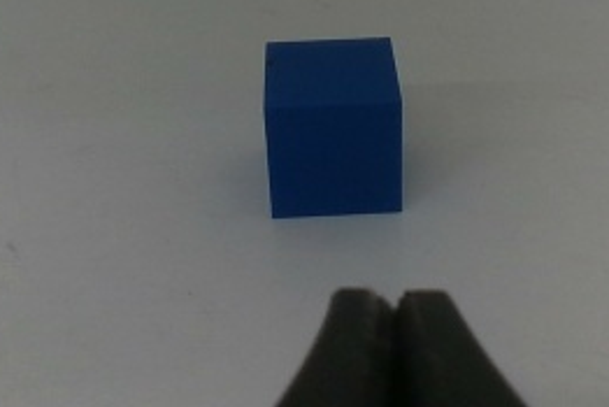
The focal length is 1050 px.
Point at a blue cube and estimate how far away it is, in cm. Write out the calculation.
Location: (333, 108)
Edge pixels: (329, 40), (338, 212)
Apparent span = sqrt((338 - 329)^2 + (212 - 40)^2) = 172 px
True span: about 6.8 cm
Depth = focal length * true span / apparent span = 1050 * 6.8 / 172 = 41.5 cm
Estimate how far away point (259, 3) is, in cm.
57.9
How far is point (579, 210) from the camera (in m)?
0.40
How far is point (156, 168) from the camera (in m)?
0.44
